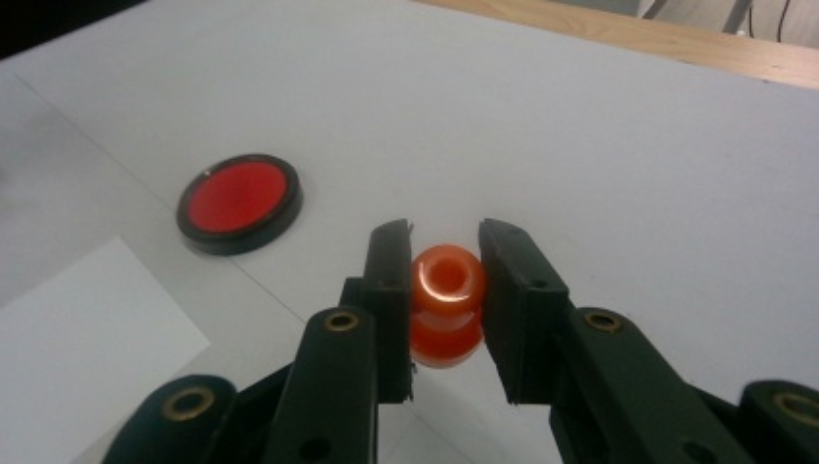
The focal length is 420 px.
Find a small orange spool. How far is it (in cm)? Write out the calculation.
Pixel: (447, 271)
Endpoints: (446, 366), (450, 247)
Apparent span = sqrt((450 - 446)^2 + (366 - 247)^2) = 119 px
Actual span ≈ 2.8 cm
Depth = focal length * actual span / apparent span = 420 * 2.8 / 119 = 9.9 cm
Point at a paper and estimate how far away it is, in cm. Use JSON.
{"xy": [101, 337], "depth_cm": 19.8}
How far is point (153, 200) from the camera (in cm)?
25.9
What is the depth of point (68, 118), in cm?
33.5
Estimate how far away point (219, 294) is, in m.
0.207
